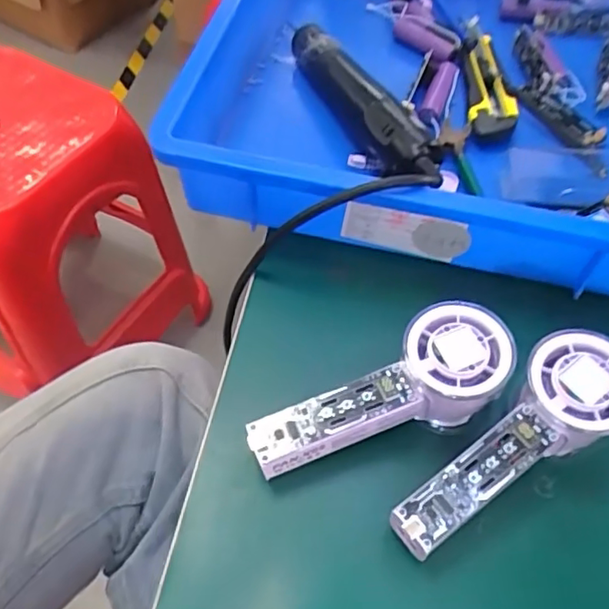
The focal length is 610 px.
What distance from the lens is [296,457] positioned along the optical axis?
1.066 feet

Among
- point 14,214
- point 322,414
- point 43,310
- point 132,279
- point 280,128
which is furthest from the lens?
point 132,279

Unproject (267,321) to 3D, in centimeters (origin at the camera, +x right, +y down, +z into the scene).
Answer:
(-2.5, 1.1, 42.1)

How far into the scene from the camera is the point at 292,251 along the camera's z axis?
42.1cm

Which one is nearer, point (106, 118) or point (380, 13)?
point (380, 13)

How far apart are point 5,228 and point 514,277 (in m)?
0.664

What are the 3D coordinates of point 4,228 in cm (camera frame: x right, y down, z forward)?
(-39.4, -10.0, 80.3)

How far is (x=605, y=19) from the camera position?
1.922 ft

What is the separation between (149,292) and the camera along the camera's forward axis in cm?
115.2

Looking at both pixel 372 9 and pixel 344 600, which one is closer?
pixel 344 600

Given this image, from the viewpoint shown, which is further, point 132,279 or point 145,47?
point 145,47

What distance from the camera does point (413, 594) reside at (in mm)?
328

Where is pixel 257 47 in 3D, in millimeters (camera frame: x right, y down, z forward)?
(-41, -225, 535)

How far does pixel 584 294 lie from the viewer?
0.411 meters

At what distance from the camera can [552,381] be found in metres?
0.320

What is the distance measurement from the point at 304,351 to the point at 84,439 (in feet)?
0.535

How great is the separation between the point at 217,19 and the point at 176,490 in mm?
359

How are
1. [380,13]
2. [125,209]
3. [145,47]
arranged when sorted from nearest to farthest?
[380,13]
[125,209]
[145,47]

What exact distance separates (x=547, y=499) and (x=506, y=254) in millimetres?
154

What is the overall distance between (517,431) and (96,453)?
0.275 m

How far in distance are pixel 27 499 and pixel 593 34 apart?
25.06 inches

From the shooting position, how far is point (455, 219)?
37.2 centimetres

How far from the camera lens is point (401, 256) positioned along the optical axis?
42.6cm
